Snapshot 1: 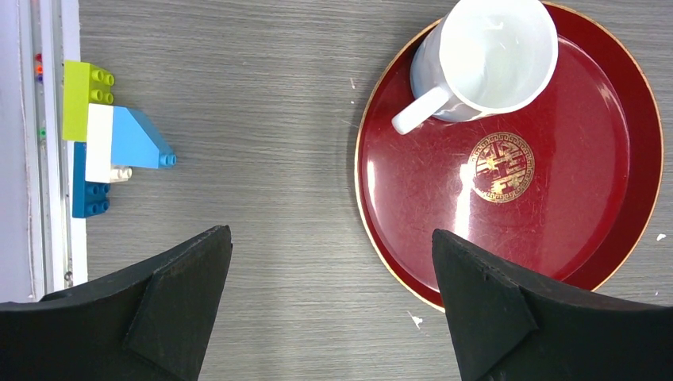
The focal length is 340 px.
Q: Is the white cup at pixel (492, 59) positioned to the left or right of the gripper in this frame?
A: right
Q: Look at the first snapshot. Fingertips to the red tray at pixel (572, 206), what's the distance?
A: 0.319 m
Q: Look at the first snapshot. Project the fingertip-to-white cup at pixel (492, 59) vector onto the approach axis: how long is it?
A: 0.199 m
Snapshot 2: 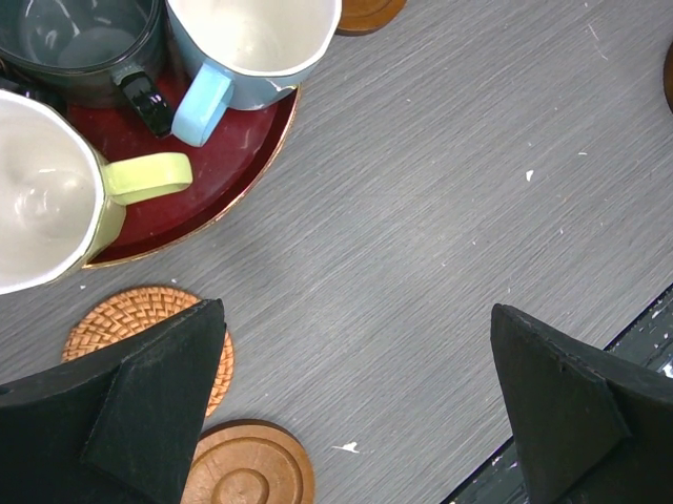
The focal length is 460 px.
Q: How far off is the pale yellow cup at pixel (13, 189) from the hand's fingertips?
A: 0.237 m
